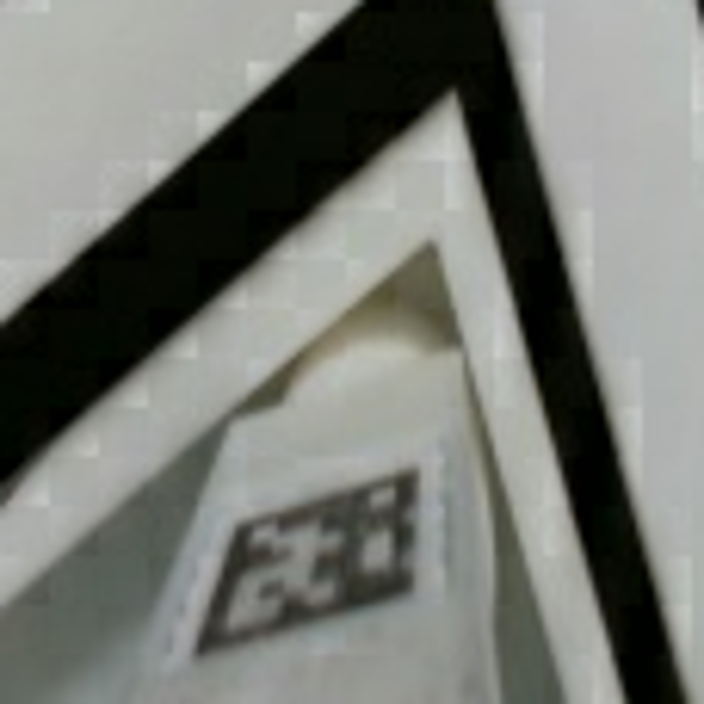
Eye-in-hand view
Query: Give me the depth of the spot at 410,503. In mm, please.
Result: 96 millimetres.
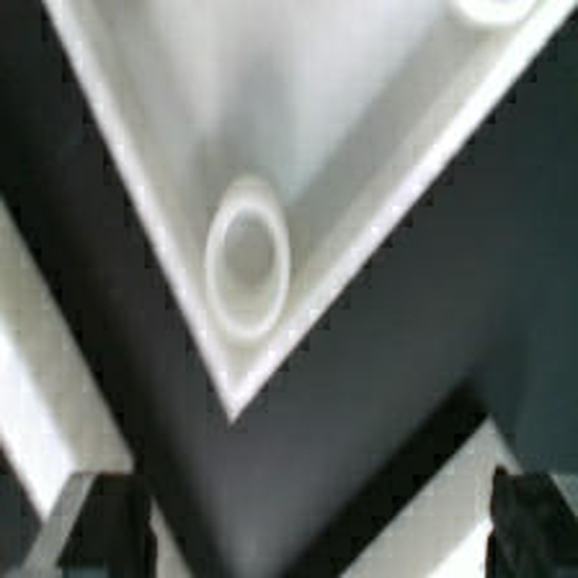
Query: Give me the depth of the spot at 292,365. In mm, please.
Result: 193 millimetres.
